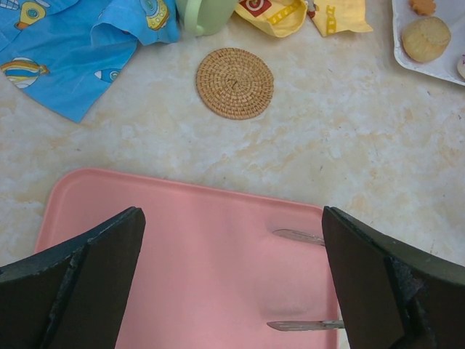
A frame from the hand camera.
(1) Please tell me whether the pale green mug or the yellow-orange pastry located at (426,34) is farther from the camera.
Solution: yellow-orange pastry
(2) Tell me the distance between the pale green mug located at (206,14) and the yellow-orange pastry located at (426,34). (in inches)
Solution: 12.1
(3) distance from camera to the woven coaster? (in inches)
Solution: 15.4
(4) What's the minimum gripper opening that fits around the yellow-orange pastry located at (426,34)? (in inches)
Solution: 2.7
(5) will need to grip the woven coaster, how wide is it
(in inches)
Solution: 3.8
